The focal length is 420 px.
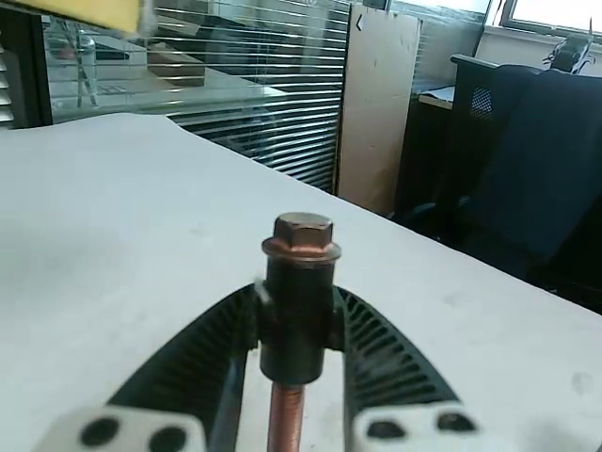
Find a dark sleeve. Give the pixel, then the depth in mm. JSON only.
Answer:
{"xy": [293, 324], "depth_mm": 120}

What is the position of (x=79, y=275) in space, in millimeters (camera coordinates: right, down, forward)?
(-184, 39, 340)

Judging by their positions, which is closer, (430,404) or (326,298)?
(430,404)

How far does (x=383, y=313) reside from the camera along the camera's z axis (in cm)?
35.3

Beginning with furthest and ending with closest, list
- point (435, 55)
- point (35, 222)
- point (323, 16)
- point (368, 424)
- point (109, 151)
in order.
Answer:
point (435, 55)
point (323, 16)
point (109, 151)
point (35, 222)
point (368, 424)

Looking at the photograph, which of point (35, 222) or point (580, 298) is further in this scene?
point (580, 298)

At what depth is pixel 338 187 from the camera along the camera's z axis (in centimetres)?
118.7

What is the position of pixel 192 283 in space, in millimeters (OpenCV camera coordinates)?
(-97, 47, 351)

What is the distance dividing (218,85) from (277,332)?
846 mm

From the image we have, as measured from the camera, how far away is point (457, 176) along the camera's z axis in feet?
2.001

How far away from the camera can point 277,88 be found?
980 mm

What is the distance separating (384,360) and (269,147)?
0.953 meters

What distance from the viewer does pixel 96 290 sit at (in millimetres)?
327

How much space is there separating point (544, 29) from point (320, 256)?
197.7 cm

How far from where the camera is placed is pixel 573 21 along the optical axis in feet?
5.288

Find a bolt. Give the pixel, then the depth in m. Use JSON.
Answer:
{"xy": [301, 237], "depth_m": 0.116}

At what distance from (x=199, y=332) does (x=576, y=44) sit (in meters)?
1.169

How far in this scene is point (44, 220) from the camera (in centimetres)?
40.2

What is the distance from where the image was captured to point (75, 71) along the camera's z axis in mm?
675
